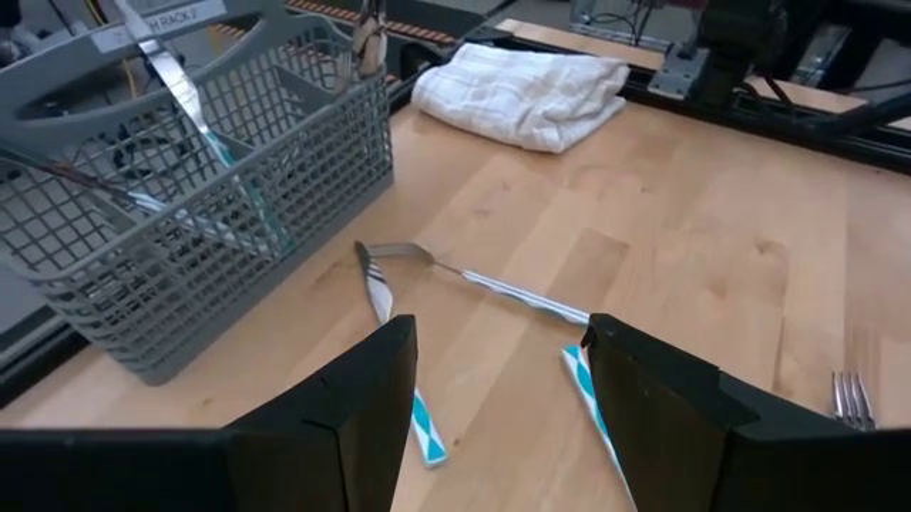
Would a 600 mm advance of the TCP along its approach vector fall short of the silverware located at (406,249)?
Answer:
Nope.
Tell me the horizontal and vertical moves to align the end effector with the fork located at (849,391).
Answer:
Lining the jaws up with the fork located at (849,391) requires a translation of 287 mm to the right and 158 mm down.
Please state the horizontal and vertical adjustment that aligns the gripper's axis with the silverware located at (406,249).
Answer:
The sideways and vertical offset from the gripper's axis to the silverware located at (406,249) is 62 mm to the left and 86 mm down.
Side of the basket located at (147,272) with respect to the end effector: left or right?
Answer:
In this image, the basket located at (147,272) sits on the gripper's left.
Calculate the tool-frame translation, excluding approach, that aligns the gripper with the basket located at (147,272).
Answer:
Aligning the claw with the basket located at (147,272) in gripper coordinates takes 214 mm to the left and 53 mm down.
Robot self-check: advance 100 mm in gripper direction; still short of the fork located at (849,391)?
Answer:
Yep.
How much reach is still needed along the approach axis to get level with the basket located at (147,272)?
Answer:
The axial distance from the jaws to the basket located at (147,272) is 180 mm.
